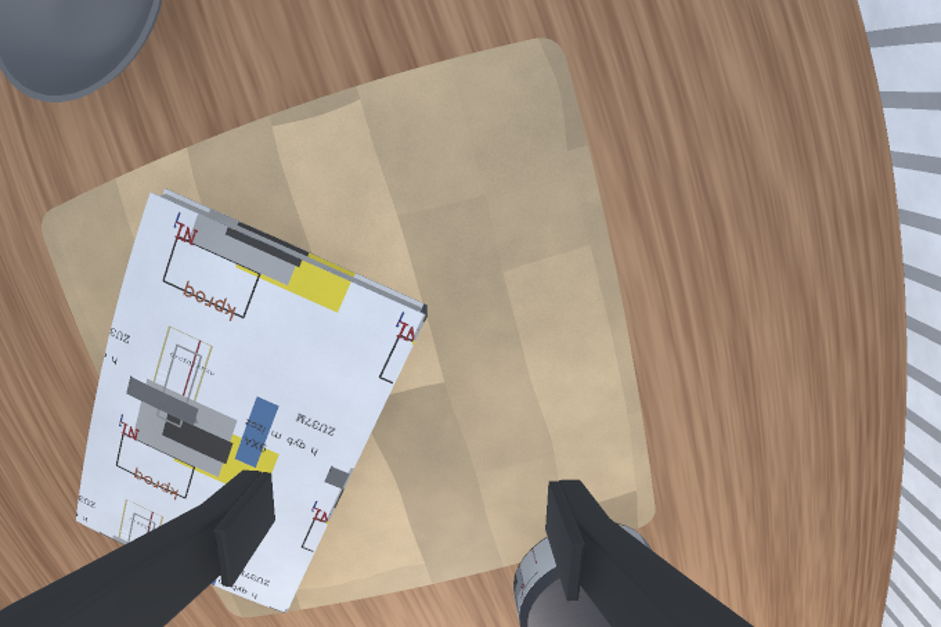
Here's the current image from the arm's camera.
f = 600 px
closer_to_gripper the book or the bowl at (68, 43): the book
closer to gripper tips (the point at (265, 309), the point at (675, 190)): the point at (265, 309)
